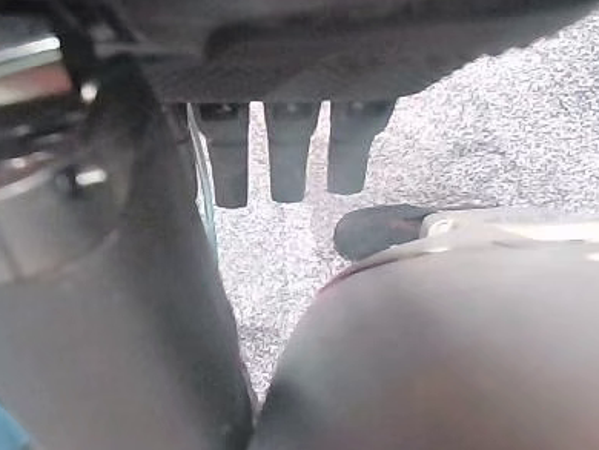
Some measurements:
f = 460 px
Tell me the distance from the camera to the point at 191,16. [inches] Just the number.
2.0
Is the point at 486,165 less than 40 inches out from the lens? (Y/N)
Y
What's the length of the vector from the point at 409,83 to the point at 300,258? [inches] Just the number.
21.2
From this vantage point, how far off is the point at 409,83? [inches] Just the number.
2.7
